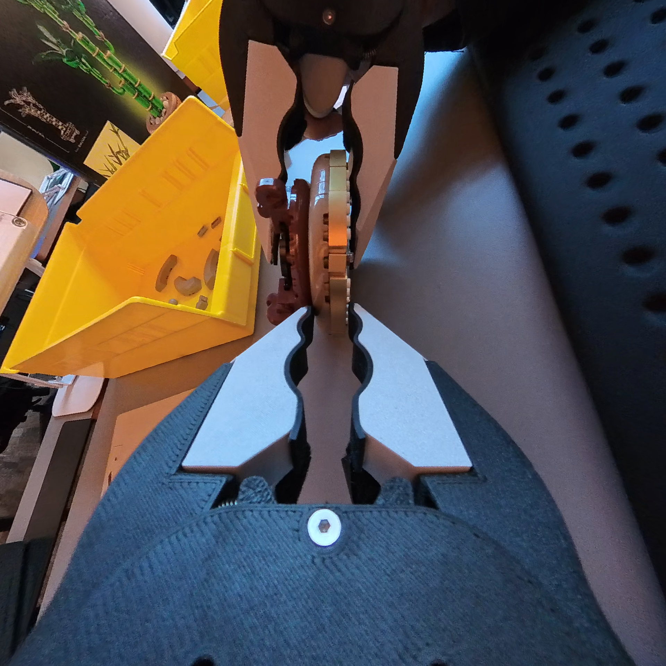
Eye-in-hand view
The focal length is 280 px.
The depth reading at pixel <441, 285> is 7.0 in.
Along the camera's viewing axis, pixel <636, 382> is 4.1 in out.
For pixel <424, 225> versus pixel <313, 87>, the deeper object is pixel <424, 225>.
